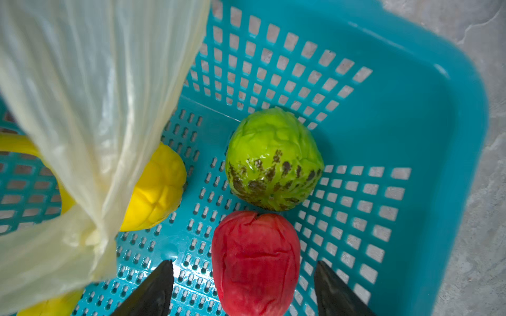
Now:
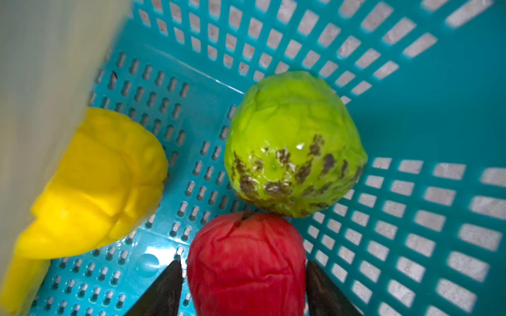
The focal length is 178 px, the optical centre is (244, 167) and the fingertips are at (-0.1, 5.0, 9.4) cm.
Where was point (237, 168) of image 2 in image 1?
[231, 173]
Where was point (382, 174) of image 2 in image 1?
[341, 177]
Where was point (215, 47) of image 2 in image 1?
[220, 93]
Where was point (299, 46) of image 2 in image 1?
[273, 92]
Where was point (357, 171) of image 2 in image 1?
[311, 173]
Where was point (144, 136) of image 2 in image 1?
[171, 154]
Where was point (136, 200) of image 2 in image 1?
[166, 195]
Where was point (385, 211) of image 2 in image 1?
[341, 204]
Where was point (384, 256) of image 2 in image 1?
[339, 236]
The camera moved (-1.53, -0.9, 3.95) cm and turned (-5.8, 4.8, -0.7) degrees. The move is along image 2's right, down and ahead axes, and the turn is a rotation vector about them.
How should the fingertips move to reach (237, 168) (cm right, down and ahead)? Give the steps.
Match in image 1: (231, 173)
Lens distortion: small
With the camera's turn undone = (231, 173) rotated by (5.8, -4.8, 0.7) degrees = (216, 155)
Shift in x = 216 - 237 = -21 px
Pixels from centre = 216 - 244 = -28 px
Depth = (focal length * move right - pixels from centre * move ahead) / shift = (178 * (-1.53) - (-28) * 3.95) / (-21) = (-272.34 - (-110.6)) / (-21) = -161.74 / (-21) = 7.7 cm
Right of the camera = (x - centre x) * depth / focal length = (237 - 244) * 7.7 / 178 = -0.3 cm
Down from the camera = (y - centre y) * depth / focal length = (168 - 167) * 7.7 / 178 = 0.0 cm
From the fingertips = (right, down, depth) - fingertips = (-0.3, 0.0, 7.7) - (-0.1, 5.0, 9.4) = (-0.2, -5.0, -1.7) cm
Between the fingers? no
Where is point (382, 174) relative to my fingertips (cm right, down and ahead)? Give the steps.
Match in image 1: (341, 177)
Lens distortion: small
With the camera's turn undone = (341, 177) rotated by (5.8, -4.8, 0.7) degrees = (322, 160)
Shift in x = 322 - 382 = -60 px
Pixels from centre = 322 - 244 = 78 px
Depth = (focal length * move right - pixels from centre * move ahead) / shift = (178 * (-1.53) - 78 * 3.95) / (-60) = (-272.34 - 308.1) / (-60) = -580.44 / (-60) = 9.7 cm
Right of the camera = (x - centre x) * depth / focal length = (382 - 244) * 9.7 / 178 = 7.5 cm
Down from the camera = (y - centre y) * depth / focal length = (174 - 167) * 9.7 / 178 = 0.4 cm
From the fingertips = (right, down, depth) - fingertips = (7.5, 0.4, 9.7) - (-0.1, 5.0, 9.4) = (7.6, -4.6, 0.3) cm
Between the fingers? no
